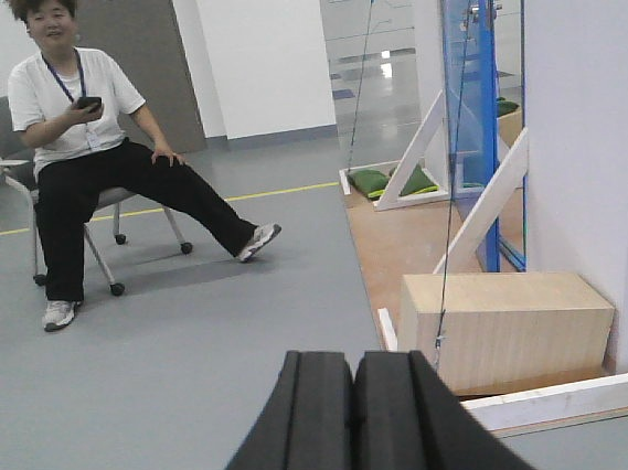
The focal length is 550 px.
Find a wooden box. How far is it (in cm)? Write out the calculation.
Location: (519, 330)
Opposite edges: (397, 333), (607, 333)
Apparent span = 607 - 397 = 210 px
Real span ~ 51.3 cm
Distance = focal length * real span / apparent span = 550 * 51.3 / 210 = 134.4 cm
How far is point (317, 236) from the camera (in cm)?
271.3
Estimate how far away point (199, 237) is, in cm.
292.7
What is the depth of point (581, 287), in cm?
141.6
